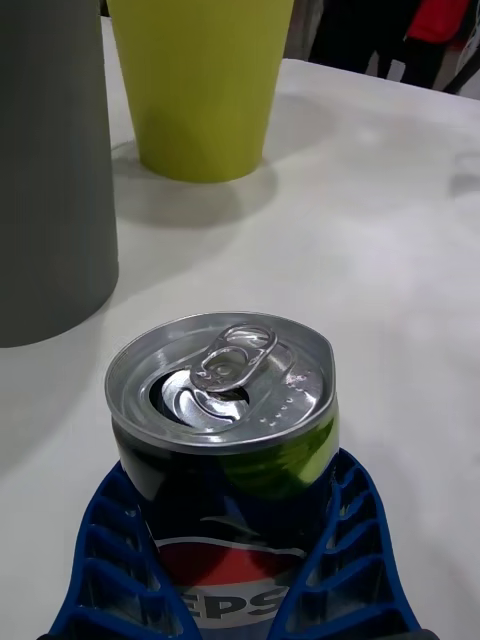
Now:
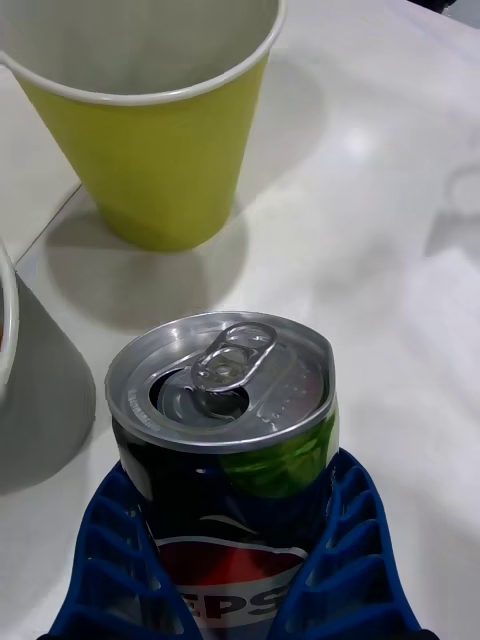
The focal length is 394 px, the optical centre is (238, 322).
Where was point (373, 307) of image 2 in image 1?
[410, 226]
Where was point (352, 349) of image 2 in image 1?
[397, 253]
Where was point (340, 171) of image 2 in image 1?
[356, 148]
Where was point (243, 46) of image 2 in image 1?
out of view
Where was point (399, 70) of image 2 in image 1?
[393, 105]
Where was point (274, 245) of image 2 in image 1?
[303, 184]
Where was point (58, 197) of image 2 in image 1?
hidden
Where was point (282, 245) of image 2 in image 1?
[311, 184]
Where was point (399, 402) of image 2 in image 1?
[461, 294]
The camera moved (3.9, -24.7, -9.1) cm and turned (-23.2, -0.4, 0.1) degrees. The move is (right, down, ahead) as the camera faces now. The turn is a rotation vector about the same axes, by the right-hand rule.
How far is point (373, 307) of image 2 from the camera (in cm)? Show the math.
Match in image 1: (410, 226)
Lens distortion: small
Without the rotation = (410, 226) rotated by (23.2, 0.4, -0.1) degrees = (450, 25)
Shift in y = 25 - 307 = -282 px
Pixels from centre = 25 - 322 = -297 px
Depth = (focal length × move down - pixels from centre × move ahead) / shift = (394 × (-24.7) - (-297) × (-9.1)) / (-282) = (-9731.8 - 2702.7) / (-282) = -12434.5 / (-282) = 44.1 cm
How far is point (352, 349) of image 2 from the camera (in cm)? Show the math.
Match in image 1: (397, 253)
Lens distortion: small
Without the rotation = (397, 253) rotated by (23.2, 0.4, -0.1) degrees = (428, 64)
Shift in y = 64 - 349 = -285 px
Pixels from centre = 64 - 322 = -258 px
Depth = (focal length × move down - pixels from centre × move ahead) / shift = (394 × (-24.7) - (-258) × (-9.1)) / (-285) = (-9731.8 - 2347.8) / (-285) = -12079.6 / (-285) = 42.4 cm
